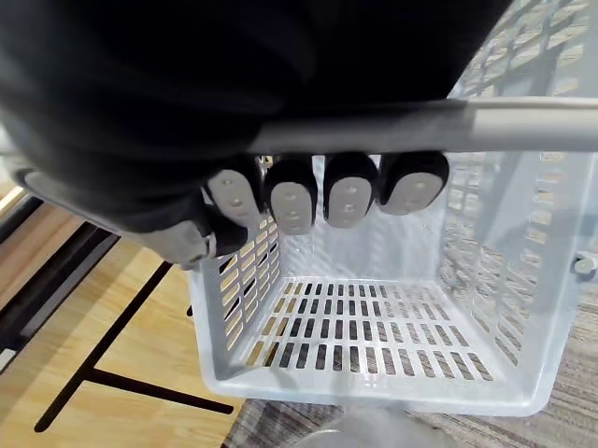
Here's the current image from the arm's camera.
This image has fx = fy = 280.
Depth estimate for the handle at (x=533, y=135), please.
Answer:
0.068 m
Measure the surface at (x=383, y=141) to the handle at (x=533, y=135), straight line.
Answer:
0.035 m
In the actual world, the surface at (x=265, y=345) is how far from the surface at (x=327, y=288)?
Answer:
0.123 m
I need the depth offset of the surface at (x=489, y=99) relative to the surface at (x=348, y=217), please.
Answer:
-0.022 m
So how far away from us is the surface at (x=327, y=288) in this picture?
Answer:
0.366 m
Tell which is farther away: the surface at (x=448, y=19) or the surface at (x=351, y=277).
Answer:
the surface at (x=351, y=277)
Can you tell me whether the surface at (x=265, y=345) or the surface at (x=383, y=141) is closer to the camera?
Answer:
the surface at (x=383, y=141)
